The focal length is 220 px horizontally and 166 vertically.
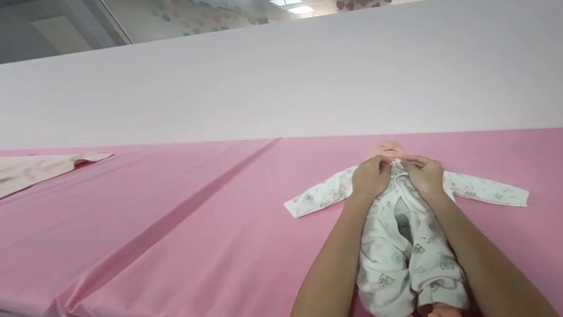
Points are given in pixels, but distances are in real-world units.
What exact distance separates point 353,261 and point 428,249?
4.14 inches

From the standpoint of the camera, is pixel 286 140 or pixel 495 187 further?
pixel 286 140

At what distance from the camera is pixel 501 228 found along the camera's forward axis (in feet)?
0.947

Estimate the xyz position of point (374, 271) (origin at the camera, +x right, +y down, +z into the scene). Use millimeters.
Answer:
(113, 193, 250)

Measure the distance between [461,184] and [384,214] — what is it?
0.670 feet

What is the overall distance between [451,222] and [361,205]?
14.0 cm

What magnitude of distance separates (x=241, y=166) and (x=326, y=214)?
1.305 ft

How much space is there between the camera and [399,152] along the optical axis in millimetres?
454

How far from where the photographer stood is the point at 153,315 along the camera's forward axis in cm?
37.0

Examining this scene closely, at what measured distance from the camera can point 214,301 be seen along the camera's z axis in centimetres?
34.5

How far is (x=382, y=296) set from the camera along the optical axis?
0.223m

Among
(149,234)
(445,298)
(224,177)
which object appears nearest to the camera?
(445,298)

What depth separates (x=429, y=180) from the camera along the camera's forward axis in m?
0.308

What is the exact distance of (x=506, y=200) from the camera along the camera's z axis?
317 millimetres

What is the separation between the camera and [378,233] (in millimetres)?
288

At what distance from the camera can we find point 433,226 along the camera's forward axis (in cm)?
27.6

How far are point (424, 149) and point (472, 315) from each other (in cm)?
60.4

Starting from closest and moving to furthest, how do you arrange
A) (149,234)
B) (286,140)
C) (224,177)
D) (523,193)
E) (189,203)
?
(523,193) → (149,234) → (189,203) → (224,177) → (286,140)

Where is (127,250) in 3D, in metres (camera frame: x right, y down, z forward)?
(-0.269, 0.226, 0.505)

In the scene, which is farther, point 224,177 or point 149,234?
point 224,177

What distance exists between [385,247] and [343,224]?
0.244 ft

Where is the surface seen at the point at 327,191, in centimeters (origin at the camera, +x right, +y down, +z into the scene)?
(9.6, 9.3, 47.5)

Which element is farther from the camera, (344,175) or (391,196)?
(344,175)
